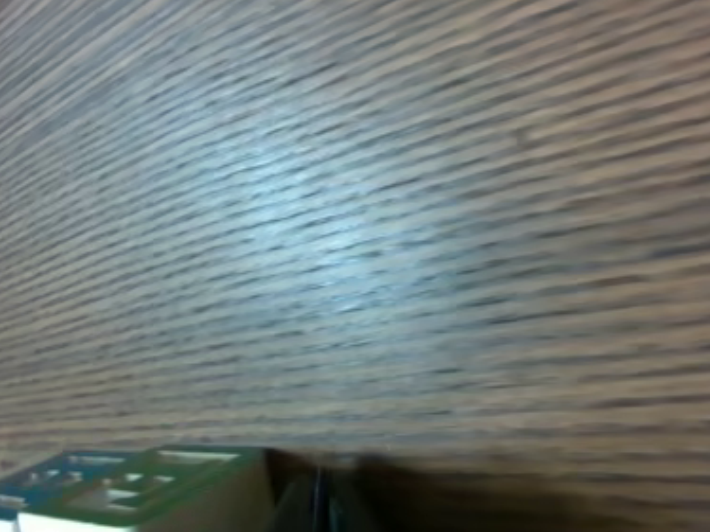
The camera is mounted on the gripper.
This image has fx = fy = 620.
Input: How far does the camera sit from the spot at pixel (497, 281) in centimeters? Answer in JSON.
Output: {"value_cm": 8.1}
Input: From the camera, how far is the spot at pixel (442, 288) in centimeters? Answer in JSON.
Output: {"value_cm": 8.5}
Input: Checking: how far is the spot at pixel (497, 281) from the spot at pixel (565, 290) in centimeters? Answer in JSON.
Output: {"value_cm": 0.9}
